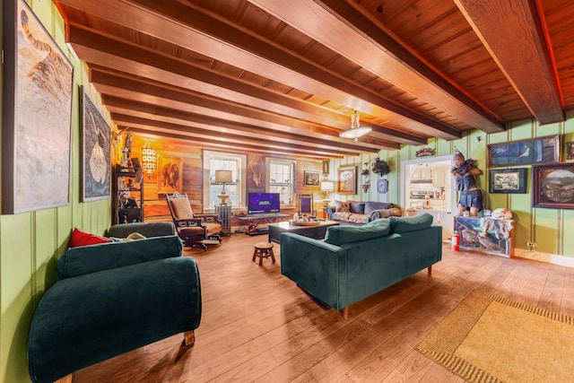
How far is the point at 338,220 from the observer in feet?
20.0

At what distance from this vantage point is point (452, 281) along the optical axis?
269cm

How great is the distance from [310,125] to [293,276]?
2.61m

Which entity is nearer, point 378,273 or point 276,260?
point 378,273

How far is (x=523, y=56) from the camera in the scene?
68.4 inches

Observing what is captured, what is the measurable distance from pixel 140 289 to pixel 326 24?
6.79 ft

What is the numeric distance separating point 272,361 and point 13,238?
1.59 meters

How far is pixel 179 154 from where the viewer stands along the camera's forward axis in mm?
4996

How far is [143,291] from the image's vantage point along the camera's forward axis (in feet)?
4.35

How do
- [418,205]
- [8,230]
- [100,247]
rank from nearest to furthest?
[8,230] → [100,247] → [418,205]

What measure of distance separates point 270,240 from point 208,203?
2.27m

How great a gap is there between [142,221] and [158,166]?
1.86 metres

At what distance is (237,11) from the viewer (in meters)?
1.44

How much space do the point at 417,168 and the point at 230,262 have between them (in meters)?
4.88

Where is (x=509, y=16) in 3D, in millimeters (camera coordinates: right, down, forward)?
(1443, -1133, 1360)

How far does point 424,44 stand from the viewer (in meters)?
1.77

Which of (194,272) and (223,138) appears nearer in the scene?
(194,272)

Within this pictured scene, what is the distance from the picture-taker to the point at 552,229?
345cm

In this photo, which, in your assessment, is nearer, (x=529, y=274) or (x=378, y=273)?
(x=378, y=273)

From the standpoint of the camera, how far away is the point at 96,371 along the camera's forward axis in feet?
4.54

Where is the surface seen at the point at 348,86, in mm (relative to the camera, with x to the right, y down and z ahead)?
(676, -1154, 2311)

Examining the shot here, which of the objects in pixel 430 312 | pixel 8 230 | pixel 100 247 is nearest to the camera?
pixel 8 230

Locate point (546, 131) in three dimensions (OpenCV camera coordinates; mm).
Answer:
(4273, -989, 3457)
